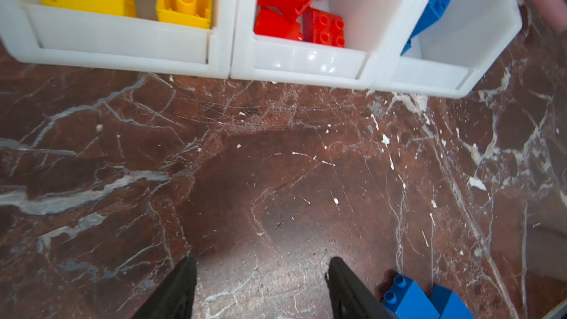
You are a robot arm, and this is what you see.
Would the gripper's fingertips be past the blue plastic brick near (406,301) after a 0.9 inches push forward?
No

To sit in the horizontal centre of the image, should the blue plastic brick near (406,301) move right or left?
Left

